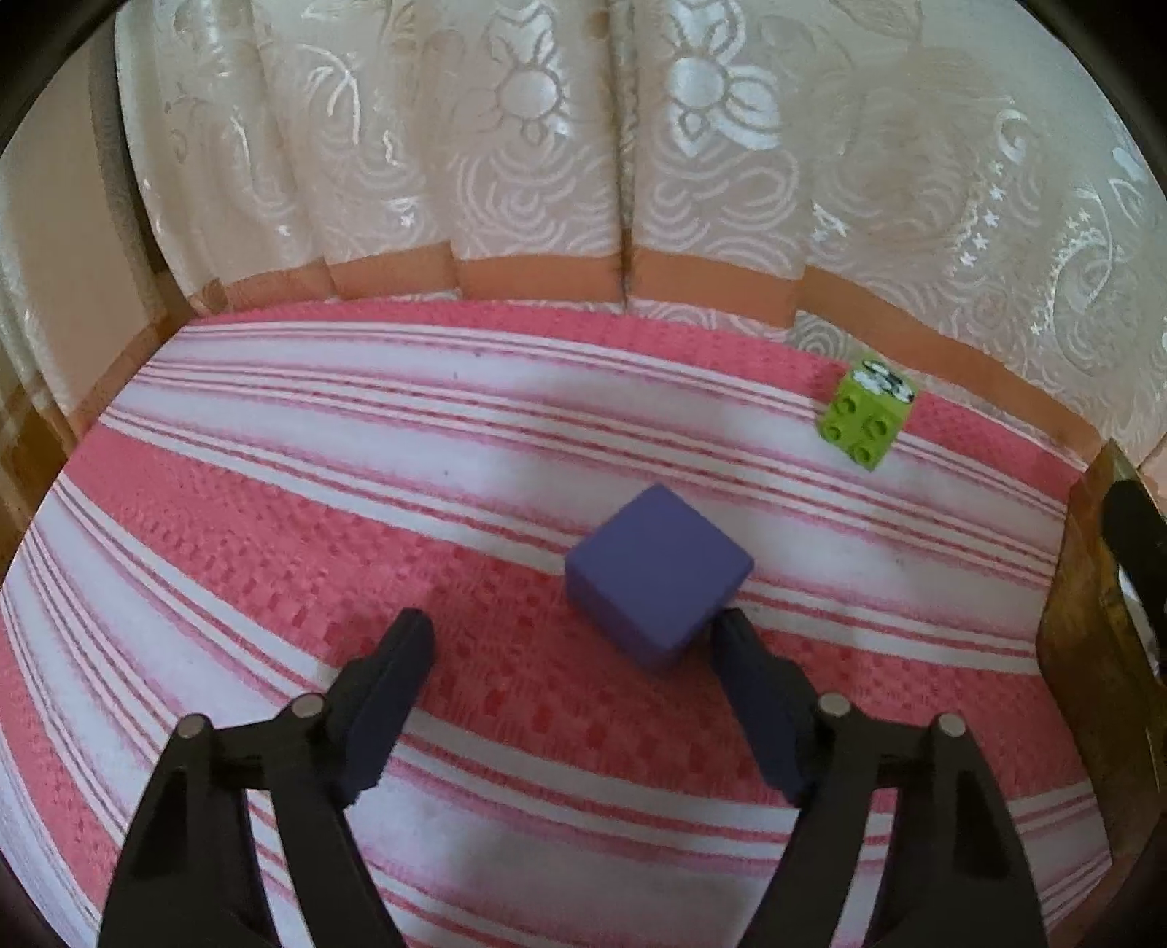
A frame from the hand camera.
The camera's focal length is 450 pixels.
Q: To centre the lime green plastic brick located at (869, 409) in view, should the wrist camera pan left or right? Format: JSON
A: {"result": "right"}
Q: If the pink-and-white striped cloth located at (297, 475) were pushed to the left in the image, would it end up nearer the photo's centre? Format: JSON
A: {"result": "no"}
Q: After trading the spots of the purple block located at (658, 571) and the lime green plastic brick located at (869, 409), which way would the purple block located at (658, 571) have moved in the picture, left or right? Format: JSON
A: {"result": "right"}
